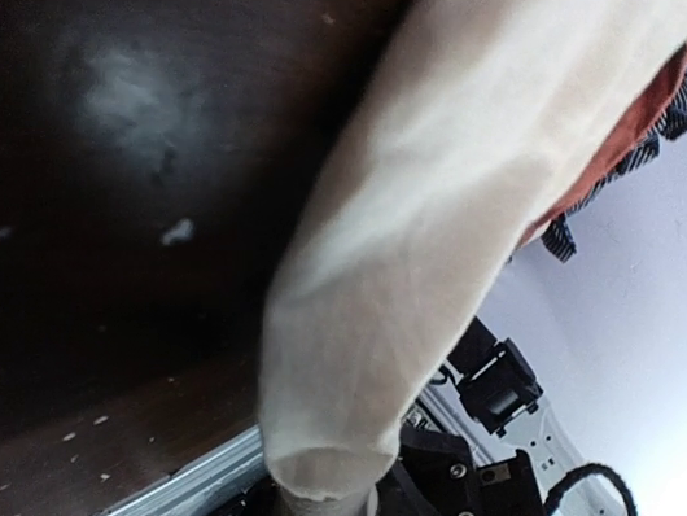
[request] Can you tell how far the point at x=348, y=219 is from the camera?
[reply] ~65 mm
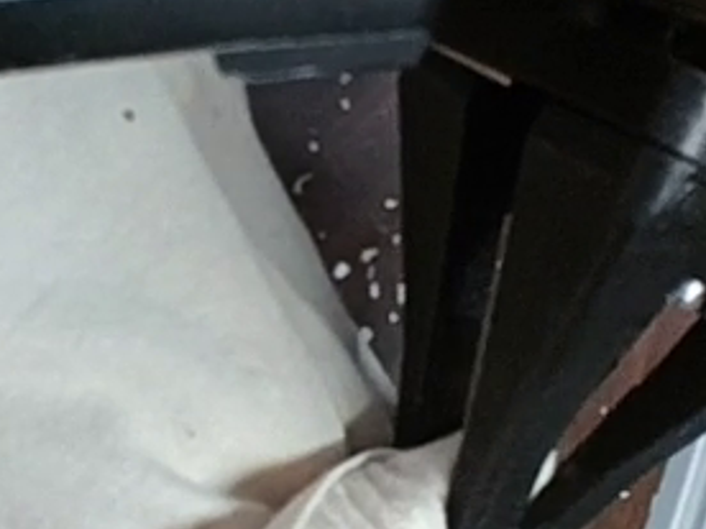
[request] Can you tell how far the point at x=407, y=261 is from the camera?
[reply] ~127 mm
